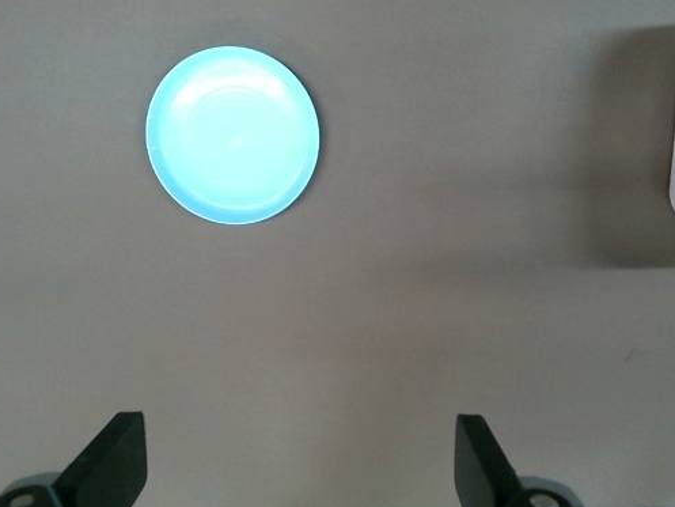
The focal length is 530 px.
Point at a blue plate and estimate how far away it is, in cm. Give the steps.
Location: (234, 129)
Opposite edges: (232, 46), (232, 223)
Span in pixels = 223 - 46 = 177 px
True span: about 18.4 cm
Distance = focal length * true span / span in pixels = 530 * 18.4 / 177 = 55.1 cm
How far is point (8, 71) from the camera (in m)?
0.564
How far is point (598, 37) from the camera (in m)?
0.535
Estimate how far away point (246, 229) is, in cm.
59.7
